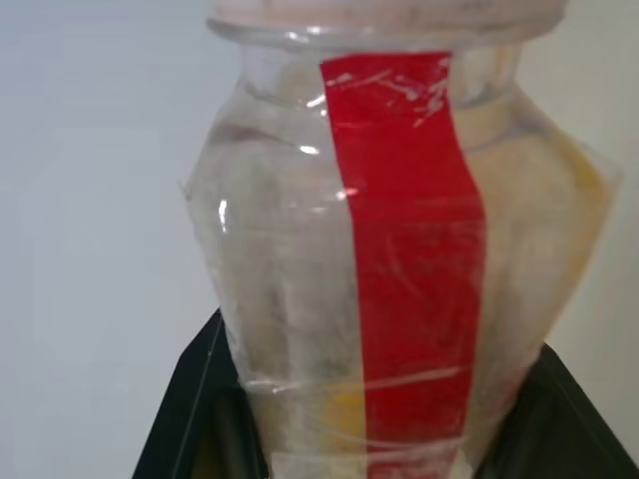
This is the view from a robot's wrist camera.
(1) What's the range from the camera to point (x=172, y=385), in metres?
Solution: 0.062
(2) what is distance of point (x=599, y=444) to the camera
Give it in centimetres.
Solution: 5.9
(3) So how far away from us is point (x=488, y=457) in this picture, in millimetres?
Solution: 69
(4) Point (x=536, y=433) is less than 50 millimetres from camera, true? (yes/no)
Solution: no
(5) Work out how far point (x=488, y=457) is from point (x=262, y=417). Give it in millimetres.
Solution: 41
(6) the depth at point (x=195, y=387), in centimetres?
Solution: 6.2
